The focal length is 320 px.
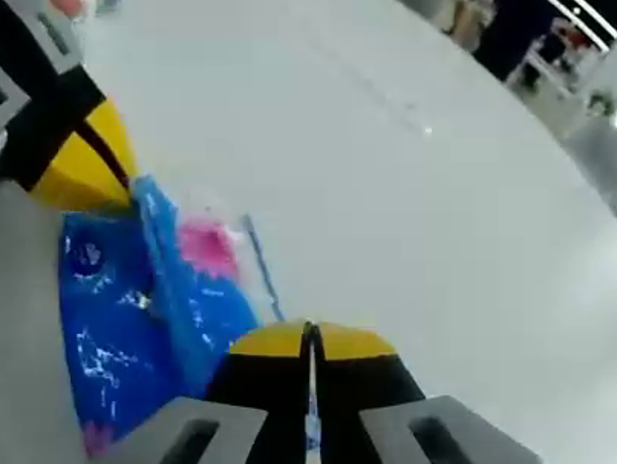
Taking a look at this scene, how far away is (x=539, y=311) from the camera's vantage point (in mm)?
248

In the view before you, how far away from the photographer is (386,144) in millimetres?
288

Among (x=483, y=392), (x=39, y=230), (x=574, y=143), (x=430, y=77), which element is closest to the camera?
(x=39, y=230)

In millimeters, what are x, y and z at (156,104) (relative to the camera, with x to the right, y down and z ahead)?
(-112, -89, 206)

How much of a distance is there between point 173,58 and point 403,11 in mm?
760

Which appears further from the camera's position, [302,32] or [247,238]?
[302,32]

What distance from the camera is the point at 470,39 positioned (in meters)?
2.201

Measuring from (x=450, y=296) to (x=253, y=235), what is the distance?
14.5 cm

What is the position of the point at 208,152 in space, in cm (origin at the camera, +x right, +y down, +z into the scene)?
(-6.6, -5.1, 20.4)

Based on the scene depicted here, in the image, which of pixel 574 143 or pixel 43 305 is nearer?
pixel 43 305

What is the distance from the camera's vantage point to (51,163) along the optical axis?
86 mm

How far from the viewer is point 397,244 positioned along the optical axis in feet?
0.737

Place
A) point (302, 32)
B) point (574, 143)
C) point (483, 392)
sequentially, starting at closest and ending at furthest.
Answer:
point (483, 392), point (302, 32), point (574, 143)

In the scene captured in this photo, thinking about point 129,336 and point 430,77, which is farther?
point 430,77

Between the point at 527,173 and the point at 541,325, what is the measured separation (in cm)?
26.8

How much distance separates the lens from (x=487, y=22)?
2.061 metres

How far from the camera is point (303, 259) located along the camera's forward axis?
0.621 feet

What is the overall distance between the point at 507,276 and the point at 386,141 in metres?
0.172

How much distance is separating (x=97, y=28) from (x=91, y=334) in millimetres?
292

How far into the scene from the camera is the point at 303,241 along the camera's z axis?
0.196 meters

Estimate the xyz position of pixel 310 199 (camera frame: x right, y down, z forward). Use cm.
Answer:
(0.1, -2.1, 21.5)

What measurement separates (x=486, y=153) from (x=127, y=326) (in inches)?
16.73

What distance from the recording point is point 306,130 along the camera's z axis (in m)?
0.254
